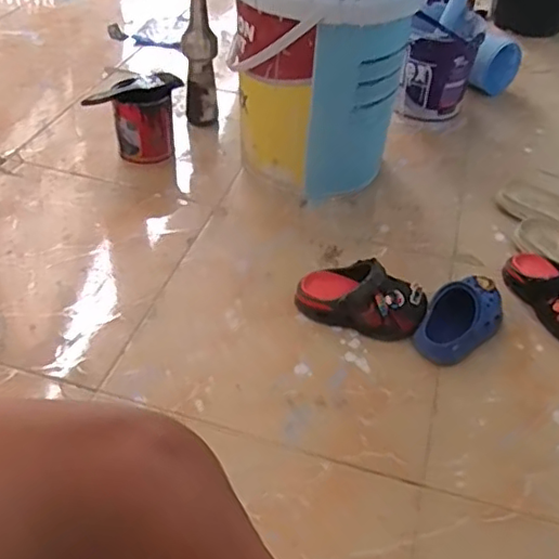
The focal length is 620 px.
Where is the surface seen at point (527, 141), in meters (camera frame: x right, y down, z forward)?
(0.509, -0.284, 1.253)

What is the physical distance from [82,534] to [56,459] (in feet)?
0.079

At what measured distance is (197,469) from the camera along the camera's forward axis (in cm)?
24.0

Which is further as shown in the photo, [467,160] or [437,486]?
[467,160]

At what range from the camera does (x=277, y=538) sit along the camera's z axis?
2.129 feet

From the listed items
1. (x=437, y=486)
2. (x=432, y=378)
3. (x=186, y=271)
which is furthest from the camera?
(x=186, y=271)

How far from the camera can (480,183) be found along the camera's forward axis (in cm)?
113.0

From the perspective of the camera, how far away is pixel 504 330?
0.872 metres

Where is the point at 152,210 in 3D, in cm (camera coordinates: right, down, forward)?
(-21.5, -11.7, 105.2)

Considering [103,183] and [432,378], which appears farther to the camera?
[103,183]

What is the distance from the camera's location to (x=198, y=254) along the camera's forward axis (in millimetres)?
967

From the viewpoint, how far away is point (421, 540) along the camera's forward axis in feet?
2.154

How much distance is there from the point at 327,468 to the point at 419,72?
2.760 ft

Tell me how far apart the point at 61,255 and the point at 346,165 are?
1.588ft

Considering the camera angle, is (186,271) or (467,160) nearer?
(186,271)

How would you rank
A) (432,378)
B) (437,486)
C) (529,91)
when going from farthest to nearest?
(529,91) > (432,378) > (437,486)

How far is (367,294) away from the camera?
0.841 metres

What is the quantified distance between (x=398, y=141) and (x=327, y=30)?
1.451ft

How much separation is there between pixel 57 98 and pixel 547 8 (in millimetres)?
1275

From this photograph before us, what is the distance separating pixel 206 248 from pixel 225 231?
5.1cm

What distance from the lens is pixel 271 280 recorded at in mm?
922

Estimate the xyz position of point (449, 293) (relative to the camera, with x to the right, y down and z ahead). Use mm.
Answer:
(231, 18, 840)

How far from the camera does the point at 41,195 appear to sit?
105.5cm
